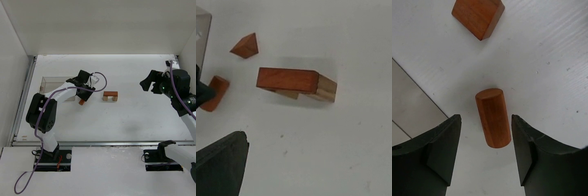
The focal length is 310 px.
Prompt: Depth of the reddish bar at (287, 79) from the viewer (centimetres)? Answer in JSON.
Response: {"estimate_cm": 41.5}

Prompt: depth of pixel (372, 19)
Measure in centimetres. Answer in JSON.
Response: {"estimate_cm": 44.8}

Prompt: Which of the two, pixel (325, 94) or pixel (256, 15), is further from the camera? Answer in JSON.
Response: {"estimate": "pixel (256, 15)"}

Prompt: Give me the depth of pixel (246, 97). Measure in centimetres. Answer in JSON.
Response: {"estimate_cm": 54.1}

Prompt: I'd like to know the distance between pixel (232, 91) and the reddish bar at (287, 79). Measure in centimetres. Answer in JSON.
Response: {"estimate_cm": 17.5}

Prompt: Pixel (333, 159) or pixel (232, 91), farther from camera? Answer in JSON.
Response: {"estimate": "pixel (232, 91)"}

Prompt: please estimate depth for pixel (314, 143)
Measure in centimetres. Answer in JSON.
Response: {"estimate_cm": 46.0}

